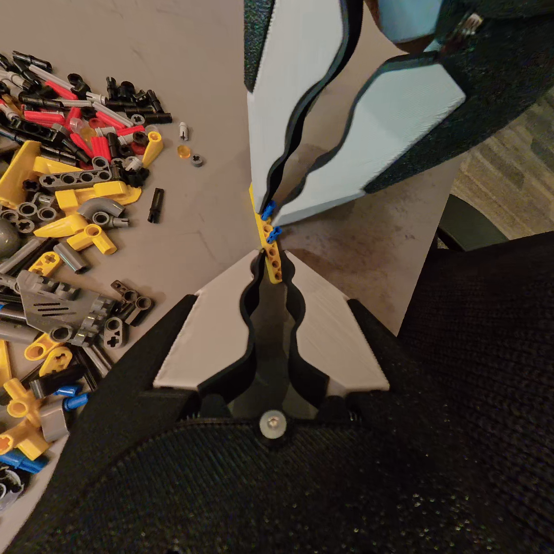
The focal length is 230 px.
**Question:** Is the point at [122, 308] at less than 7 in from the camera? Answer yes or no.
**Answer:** yes

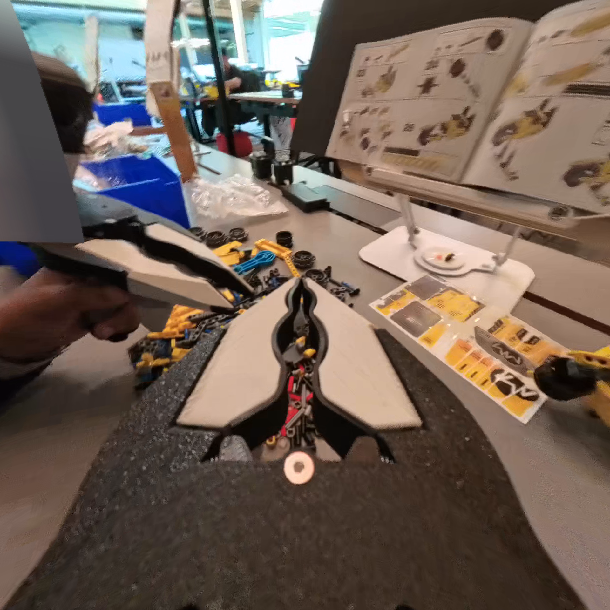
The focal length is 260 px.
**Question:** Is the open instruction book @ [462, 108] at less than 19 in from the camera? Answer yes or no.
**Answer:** yes

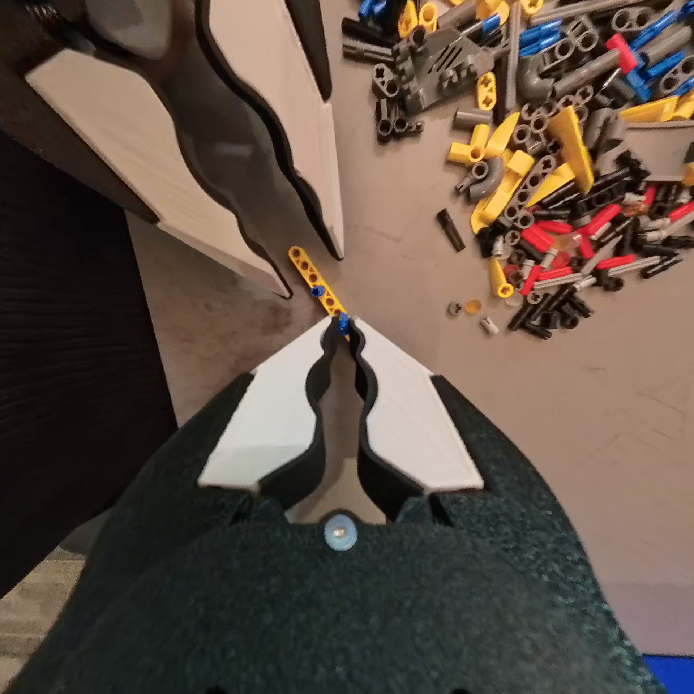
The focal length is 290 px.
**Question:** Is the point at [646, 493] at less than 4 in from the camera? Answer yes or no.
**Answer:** no

